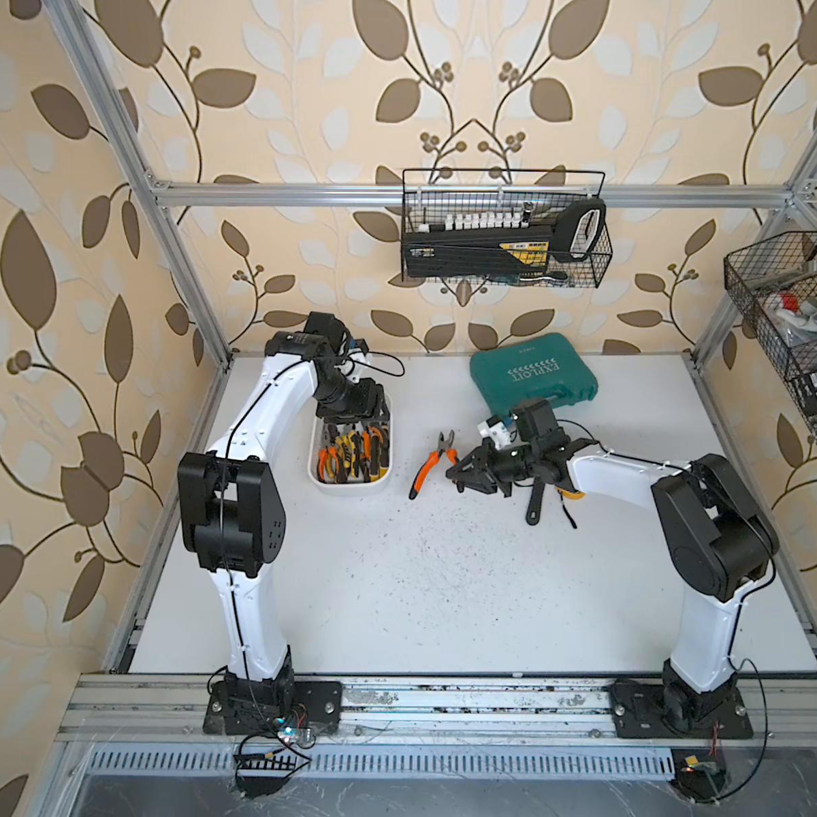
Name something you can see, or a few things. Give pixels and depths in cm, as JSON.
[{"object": "aluminium front rail", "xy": [98, 709], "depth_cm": 76.6}, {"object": "green plastic tool case", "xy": [544, 371], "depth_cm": 113.3}, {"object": "black yellow tool case", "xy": [430, 253], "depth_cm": 84.6}]
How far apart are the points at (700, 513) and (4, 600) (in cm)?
85.2
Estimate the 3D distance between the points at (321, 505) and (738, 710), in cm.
75.8
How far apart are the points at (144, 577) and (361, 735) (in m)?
0.505
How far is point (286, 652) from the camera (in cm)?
67.9
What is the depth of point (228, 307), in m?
1.168
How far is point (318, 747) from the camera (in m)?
0.724
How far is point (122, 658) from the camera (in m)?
0.822
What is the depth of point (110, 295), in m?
0.858
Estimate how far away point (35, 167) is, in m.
0.697
